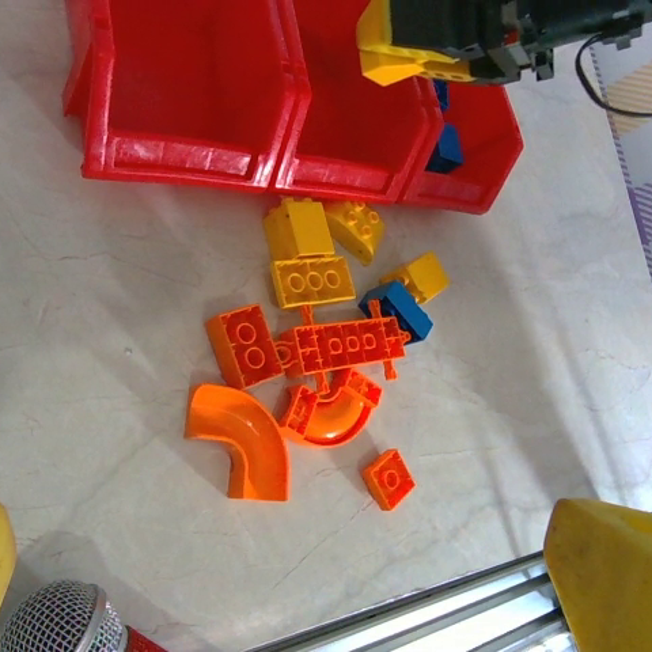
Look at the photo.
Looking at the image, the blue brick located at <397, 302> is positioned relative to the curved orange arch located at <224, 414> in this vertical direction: up.
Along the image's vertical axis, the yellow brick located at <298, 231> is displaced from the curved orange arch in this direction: up.
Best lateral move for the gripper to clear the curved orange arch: right.
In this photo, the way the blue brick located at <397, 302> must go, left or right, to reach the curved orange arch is left.
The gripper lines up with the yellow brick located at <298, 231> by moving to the right.
